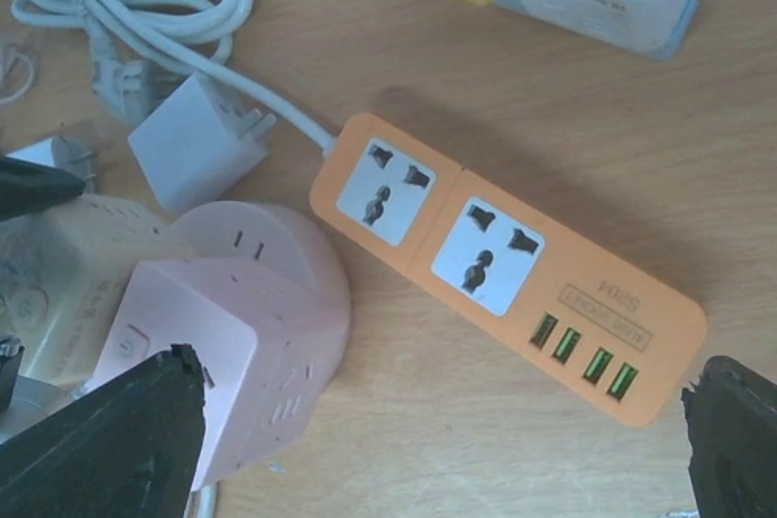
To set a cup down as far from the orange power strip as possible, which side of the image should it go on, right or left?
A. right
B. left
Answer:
B
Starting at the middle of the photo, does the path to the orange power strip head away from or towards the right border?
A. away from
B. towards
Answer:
B
